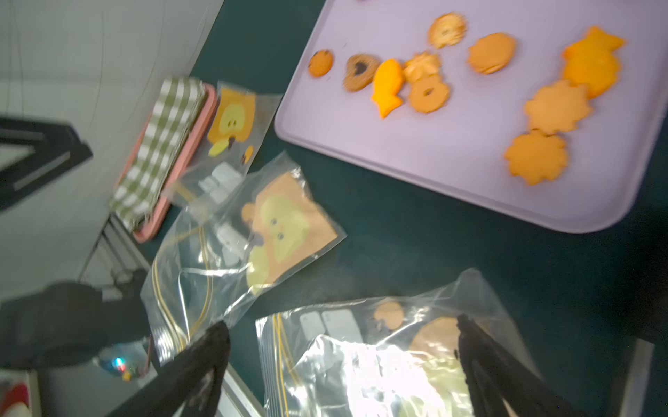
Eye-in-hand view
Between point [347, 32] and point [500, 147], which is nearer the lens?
point [500, 147]
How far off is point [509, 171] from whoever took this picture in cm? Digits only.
21.4
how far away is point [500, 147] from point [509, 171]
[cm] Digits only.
2.4
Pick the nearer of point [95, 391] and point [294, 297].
point [294, 297]
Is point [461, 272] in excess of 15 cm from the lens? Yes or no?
Yes
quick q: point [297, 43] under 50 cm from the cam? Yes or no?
Yes
